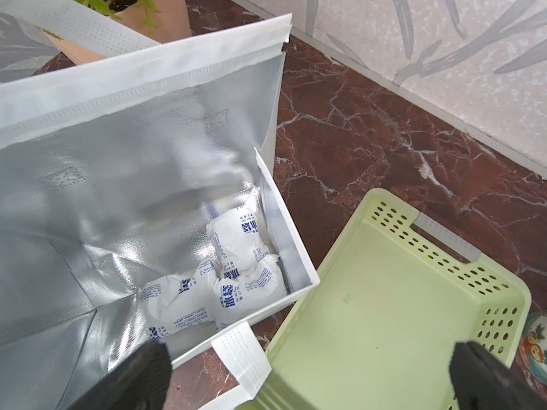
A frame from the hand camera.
What lateral offset do the fingertips have to make up to be aligned with the green perforated basket seen at (359, 351)?
(1) left by 6 centimetres
(2) right by 6 centimetres
2
How far to go forward till I'm level with the green perforated basket seen at (359, 351)?
(1) 19 centimetres
(2) 4 centimetres
(3) 9 centimetres
(4) 40 centimetres
1
